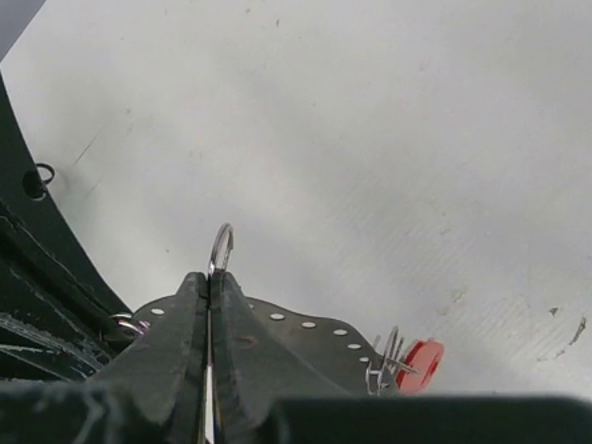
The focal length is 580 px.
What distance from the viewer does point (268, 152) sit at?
464mm

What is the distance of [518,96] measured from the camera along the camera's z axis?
399mm

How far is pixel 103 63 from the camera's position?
1.864 ft

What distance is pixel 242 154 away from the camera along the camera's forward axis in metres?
0.47

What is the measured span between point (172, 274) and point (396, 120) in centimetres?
21.6

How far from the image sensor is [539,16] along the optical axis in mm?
405

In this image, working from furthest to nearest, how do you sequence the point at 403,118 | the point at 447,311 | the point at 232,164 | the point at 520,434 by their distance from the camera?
the point at 232,164 > the point at 403,118 > the point at 447,311 > the point at 520,434

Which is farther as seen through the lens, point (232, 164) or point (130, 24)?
point (130, 24)

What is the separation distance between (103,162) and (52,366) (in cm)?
38.8

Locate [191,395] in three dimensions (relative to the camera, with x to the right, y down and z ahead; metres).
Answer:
(-0.013, 0.022, 0.071)

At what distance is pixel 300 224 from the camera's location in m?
0.44

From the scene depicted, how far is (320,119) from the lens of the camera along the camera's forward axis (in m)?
0.45

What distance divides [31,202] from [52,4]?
56.4cm

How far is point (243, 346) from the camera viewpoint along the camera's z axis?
9.3cm

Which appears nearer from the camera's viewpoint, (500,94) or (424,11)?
(500,94)

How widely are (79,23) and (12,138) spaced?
0.51m

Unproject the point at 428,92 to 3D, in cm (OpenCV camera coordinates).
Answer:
(9.2, -9.2, 42.3)

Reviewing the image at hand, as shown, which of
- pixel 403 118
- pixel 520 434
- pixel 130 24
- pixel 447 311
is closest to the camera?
pixel 520 434

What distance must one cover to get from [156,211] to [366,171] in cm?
18.7

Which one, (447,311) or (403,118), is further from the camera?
(403,118)

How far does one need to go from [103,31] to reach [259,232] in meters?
0.30

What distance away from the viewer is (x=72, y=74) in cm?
58.4

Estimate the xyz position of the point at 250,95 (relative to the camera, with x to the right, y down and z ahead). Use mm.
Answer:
(-40, -107, 485)
